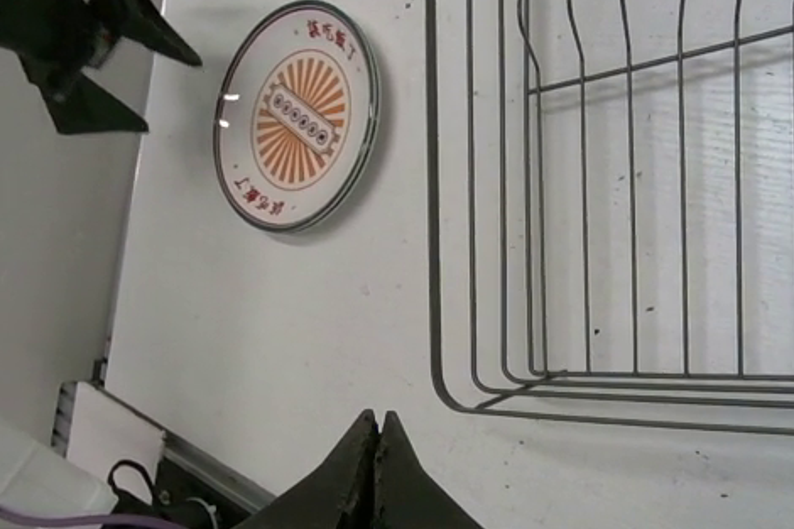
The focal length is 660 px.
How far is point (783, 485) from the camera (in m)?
0.383
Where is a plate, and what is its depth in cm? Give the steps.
Location: (298, 102)
Opposite edges: (267, 229), (326, 4)
Size in the image = √((326 − 267)² + (229 − 4)²) = 233 px
True size ≈ 20.2 cm
Depth = focal length × true size / size in the image = 660 × 20.2 / 233 = 57.2 cm
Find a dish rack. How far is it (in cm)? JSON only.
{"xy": [685, 132], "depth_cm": 41.2}
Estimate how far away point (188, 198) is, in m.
0.710
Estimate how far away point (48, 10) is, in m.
0.500
